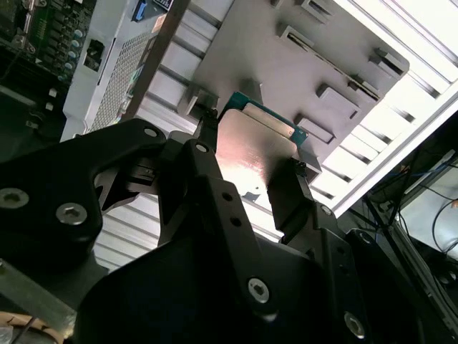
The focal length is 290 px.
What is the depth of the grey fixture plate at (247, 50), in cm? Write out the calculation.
Actual span ~ 21.4 cm
Opposite edges: (221, 26), (371, 107)
Apparent span = sqrt((371 - 221)**2 + (107 - 26)**2) = 170 px
Depth = focal length * actual span / apparent span = 290 * 21.4 / 170 = 36.5 cm
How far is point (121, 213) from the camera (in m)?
0.490
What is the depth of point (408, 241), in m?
1.153
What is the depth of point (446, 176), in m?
1.251
